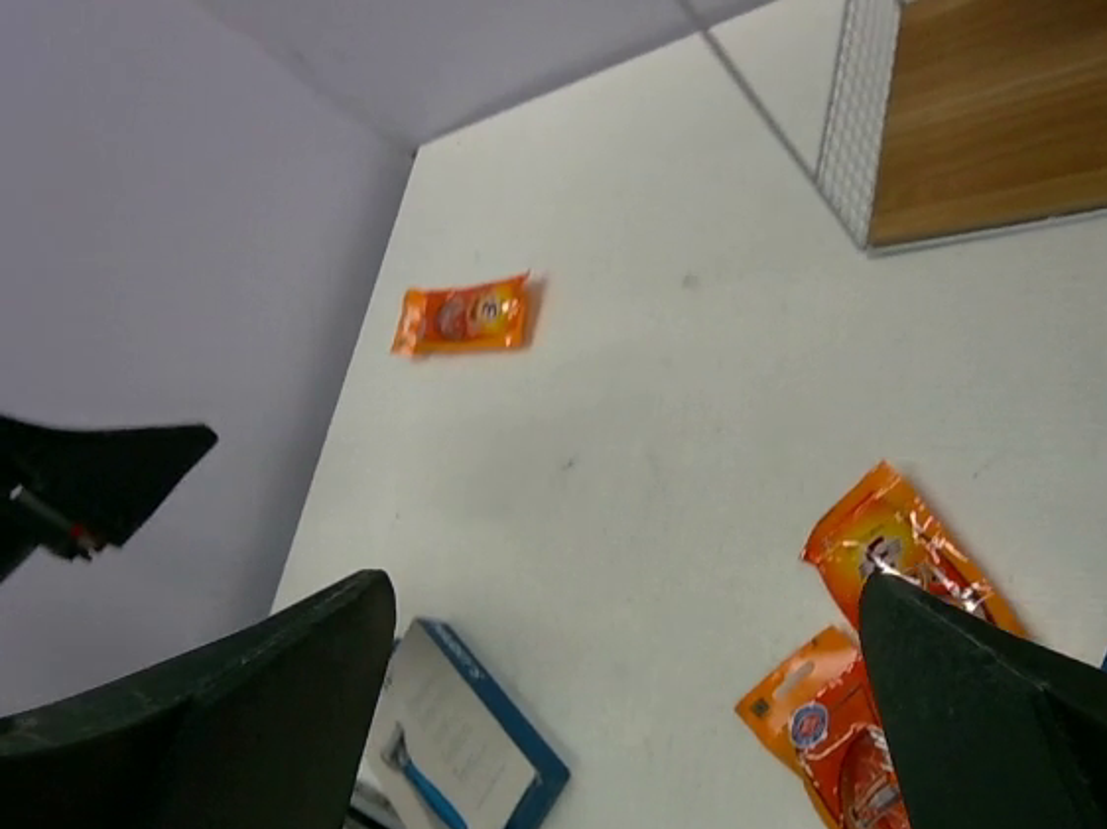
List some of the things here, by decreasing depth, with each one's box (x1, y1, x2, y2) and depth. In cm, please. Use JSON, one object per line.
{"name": "orange snack packet", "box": [392, 274, 528, 356], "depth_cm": 71.8}
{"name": "orange snack packet", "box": [802, 463, 1026, 636], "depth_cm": 42.3}

